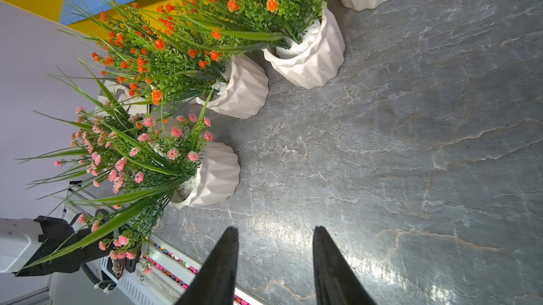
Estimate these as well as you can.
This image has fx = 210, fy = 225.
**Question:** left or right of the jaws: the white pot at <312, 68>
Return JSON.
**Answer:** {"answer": "right"}

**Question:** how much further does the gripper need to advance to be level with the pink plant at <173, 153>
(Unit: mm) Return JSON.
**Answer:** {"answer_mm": 110}

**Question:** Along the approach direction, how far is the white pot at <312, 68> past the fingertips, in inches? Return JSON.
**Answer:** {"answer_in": 6.9}

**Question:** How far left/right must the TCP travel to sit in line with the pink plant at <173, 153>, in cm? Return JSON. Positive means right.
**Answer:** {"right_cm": -10.1}

